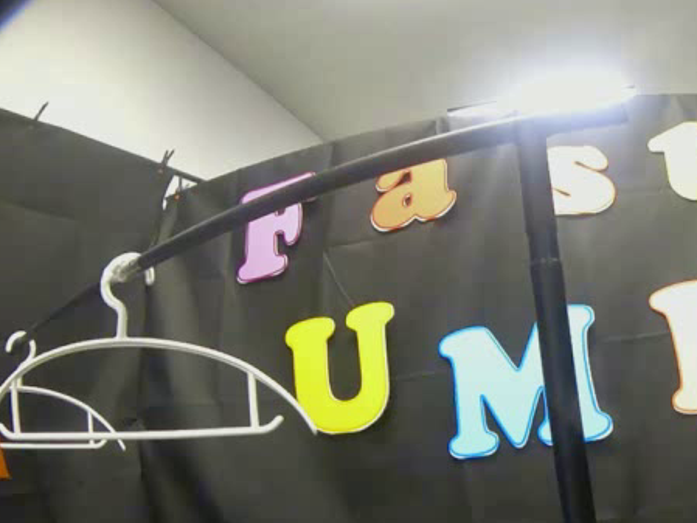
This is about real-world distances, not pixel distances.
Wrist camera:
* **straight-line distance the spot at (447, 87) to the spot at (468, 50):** 0.36 m.
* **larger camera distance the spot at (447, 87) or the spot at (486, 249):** The spot at (447, 87).
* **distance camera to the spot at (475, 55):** 2.61 m.
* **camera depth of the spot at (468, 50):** 2.58 m.
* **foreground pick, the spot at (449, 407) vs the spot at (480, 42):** The spot at (449, 407).
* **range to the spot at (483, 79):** 2.79 m.
